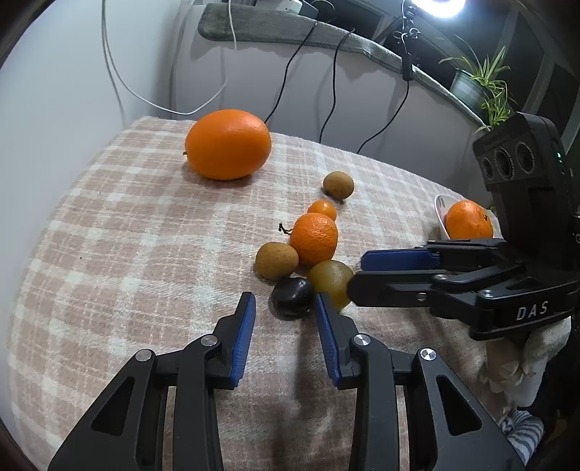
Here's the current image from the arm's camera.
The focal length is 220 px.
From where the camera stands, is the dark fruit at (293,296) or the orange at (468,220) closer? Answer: The dark fruit, it seems.
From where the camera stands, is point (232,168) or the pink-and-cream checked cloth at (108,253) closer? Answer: The pink-and-cream checked cloth at (108,253), it seems.
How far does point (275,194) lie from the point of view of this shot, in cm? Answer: About 19.9 cm.
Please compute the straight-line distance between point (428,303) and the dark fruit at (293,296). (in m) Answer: About 0.072 m.
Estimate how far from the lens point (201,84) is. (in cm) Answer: Its depth is about 34.2 cm.
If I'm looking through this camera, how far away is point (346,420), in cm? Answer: Point (346,420) sits about 9.4 cm away.
